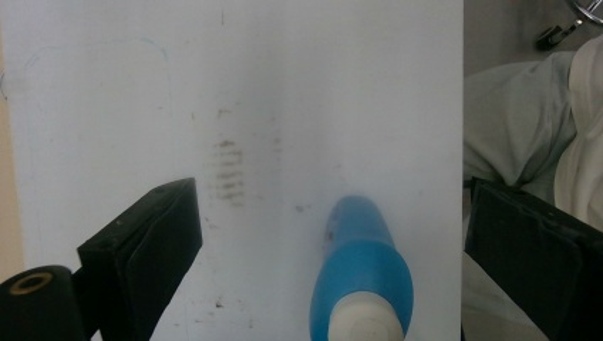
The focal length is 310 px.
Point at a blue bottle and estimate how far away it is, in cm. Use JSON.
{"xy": [360, 309], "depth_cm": 13.3}
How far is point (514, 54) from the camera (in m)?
0.950
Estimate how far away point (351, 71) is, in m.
0.309
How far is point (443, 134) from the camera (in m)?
0.304
